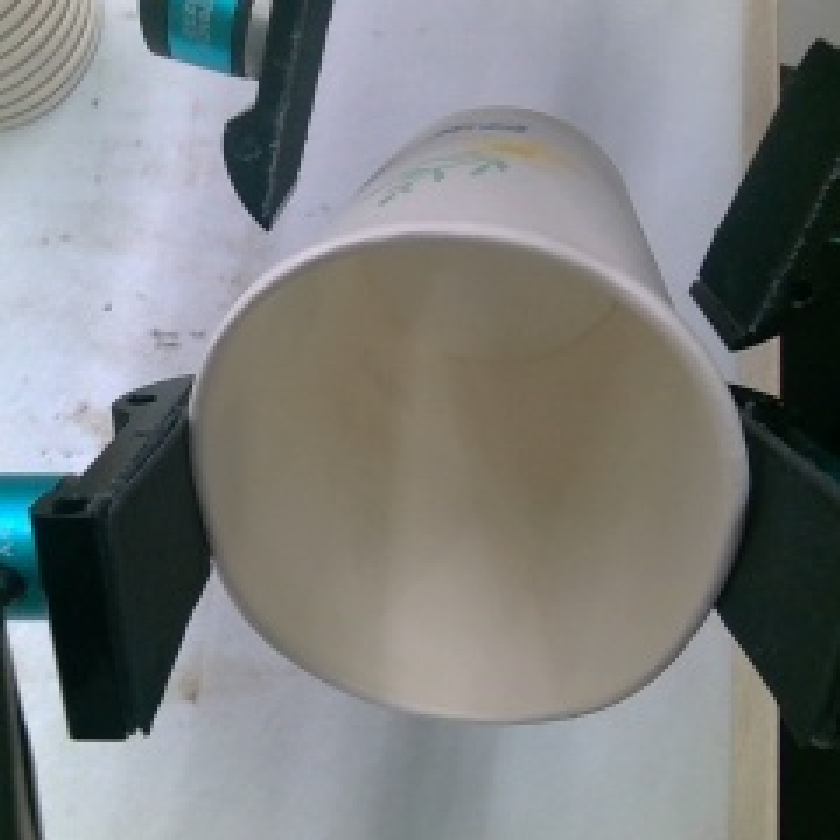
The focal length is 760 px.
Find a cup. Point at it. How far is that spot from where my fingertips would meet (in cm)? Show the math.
Where the fingertips would meet: pixel (443, 469), depth ≈ 11.4 cm
Cup: pixel (474, 463), depth ≈ 13.1 cm
Forward = object depth - fingertip depth = 13.1 - 11.4 = 1.7 cm
Right of the fingertips ≈ 0.7 cm
Down from the fingertips ≈ 0.0 cm
Straight-line distance = √(forward² + right² + down²) = √(1.7² + 0.7² + 0.0²) = 1.8 cm
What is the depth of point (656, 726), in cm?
19.4
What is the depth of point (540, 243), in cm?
7.2
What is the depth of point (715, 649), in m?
0.196
